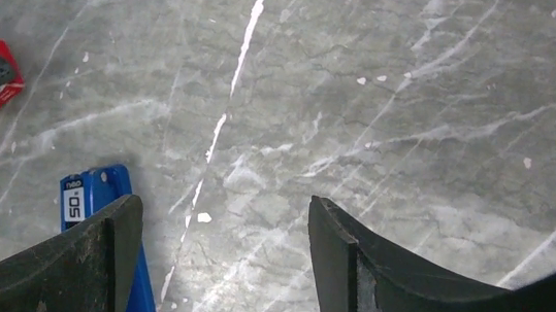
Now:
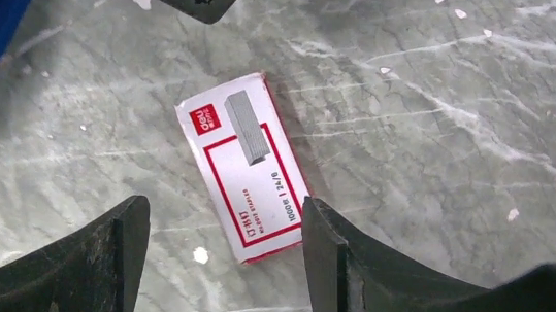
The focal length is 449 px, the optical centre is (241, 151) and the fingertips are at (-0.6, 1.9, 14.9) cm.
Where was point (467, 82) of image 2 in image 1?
[422, 111]
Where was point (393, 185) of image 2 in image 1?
[435, 205]
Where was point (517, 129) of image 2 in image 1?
[478, 111]
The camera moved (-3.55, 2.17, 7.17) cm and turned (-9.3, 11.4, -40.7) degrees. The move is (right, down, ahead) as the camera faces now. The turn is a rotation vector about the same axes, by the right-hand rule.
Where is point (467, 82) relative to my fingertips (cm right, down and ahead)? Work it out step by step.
Same point in image 1: (422, 111)
Lens distortion: small
Corrected for the turn = (422, 111) rotated by (9.3, -11.4, 40.7) degrees = (339, 139)
Disparity in x = 339 - 467 = -128 px
Pixels from centre = 339 - 241 = 98 px
Depth = (focal length * move right - pixels from centre * move ahead) / disparity = (449 * (-3.55) - 98 * 7.17) / (-128) = (-1593.95 - 702.66) / (-128) = -2296.61 / (-128) = 17.9 cm
Right of the camera = (x - centre x) * depth / focal length = (467 - 241) * 17.9 / 449 = 9.0 cm
Down from the camera = (y - centre y) * depth / focal length = (82 - 151) * 17.9 / 449 = -2.8 cm
Offset = (right, down, depth) - fingertips = (9.0, -2.8, 17.9) - (-0.6, 1.9, 14.9) = (9.6, -4.7, 3.0) cm
If I closed now, would that point be between the fingertips? no
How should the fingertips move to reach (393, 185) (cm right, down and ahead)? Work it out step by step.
Same point in image 1: (435, 205)
Lens distortion: small
Corrected for the turn = (435, 205) rotated by (9.3, -11.4, 40.7) degrees = (289, 212)
Disparity in x = 289 - 393 = -104 px
Pixels from centre = 289 - 241 = 48 px
Depth = (focal length * move right - pixels from centre * move ahead) / disparity = (449 * (-3.55) - 48 * 7.17) / (-104) = (-1593.95 - 344.16) / (-104) = -1938.11 / (-104) = 18.6 cm
Right of the camera = (x - centre x) * depth / focal length = (393 - 241) * 18.6 / 449 = 6.3 cm
Down from the camera = (y - centre y) * depth / focal length = (185 - 151) * 18.6 / 449 = 1.4 cm
Offset = (right, down, depth) - fingertips = (6.3, 1.4, 18.6) - (-0.6, 1.9, 14.9) = (6.9, -0.5, 3.7) cm
If I closed now, would that point be between the fingertips? no
